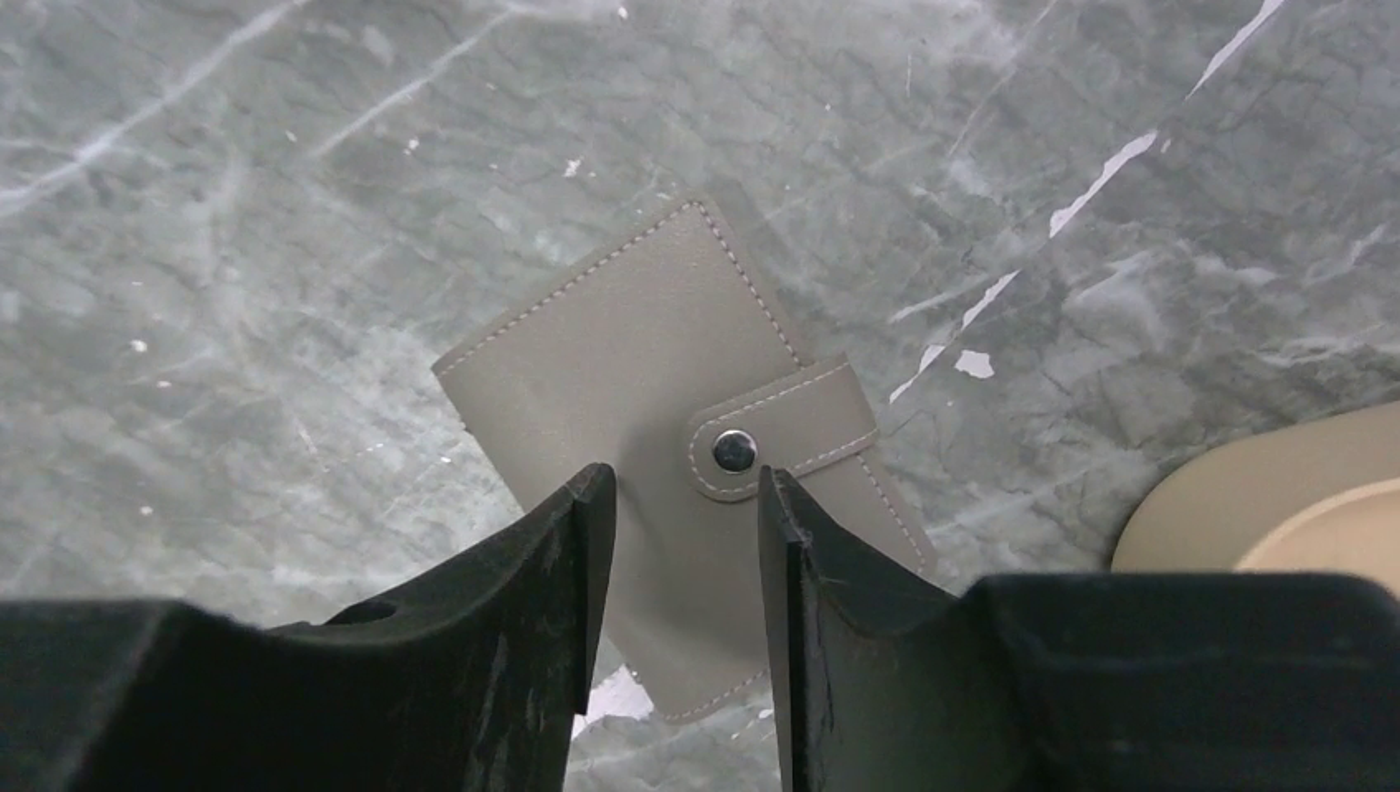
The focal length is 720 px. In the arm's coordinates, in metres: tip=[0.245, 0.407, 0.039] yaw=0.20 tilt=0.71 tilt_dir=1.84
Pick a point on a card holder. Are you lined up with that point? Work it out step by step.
Card holder: pixel (644, 372)
Where the gripper would land if lowered straight down: (692, 464)
Gap right in the image ≈ -0.012 m
Gap up in the image ≈ 0.020 m
Image right, in the arm's axes = (cos(yaw), sin(yaw)) = (cos(0.20), sin(0.20)) = (0.980, 0.199)
Image up, in the arm's axes = (-sin(yaw), cos(yaw)) = (-0.199, 0.980)
Move = gap right * image right + gap up * image up = -0.012 * (0.980, 0.199) + 0.020 * (-0.199, 0.980) = (-0.016, 0.017) m
Target = tip + move = (0.245, 0.407) + (-0.016, 0.017) = (0.229, 0.424) m
Length of the move = sqrt((-0.016)^2 + 0.017^2) = 0.023 m
Lined up (within 0.02 m)? 0.023 >= 0.02, so no
